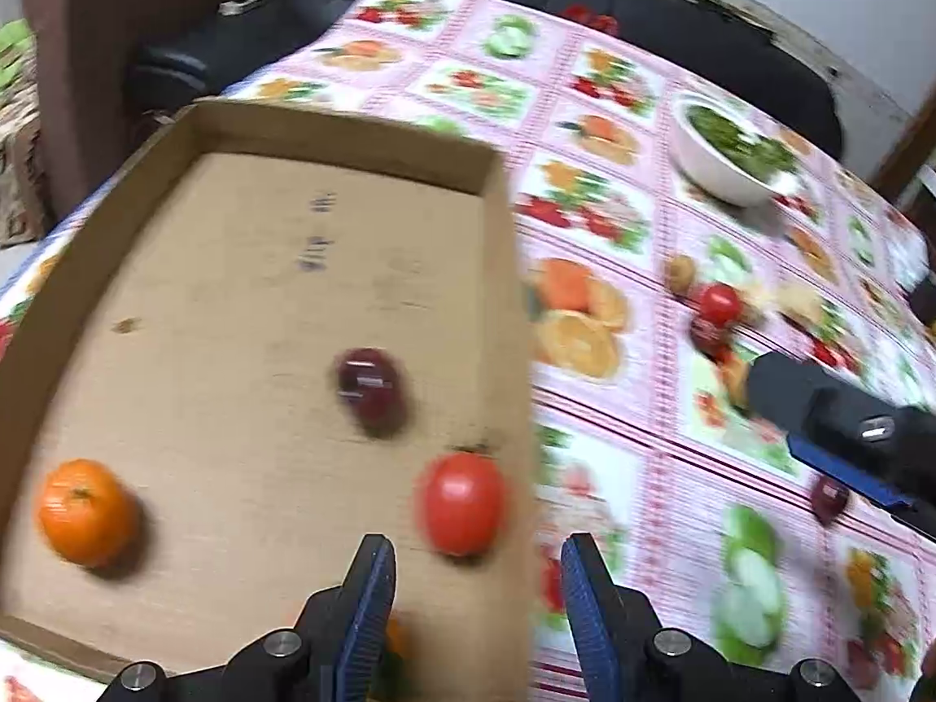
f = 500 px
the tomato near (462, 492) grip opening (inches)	1.1
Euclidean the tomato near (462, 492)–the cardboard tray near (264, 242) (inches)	6.6
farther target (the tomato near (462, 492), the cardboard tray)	cardboard tray
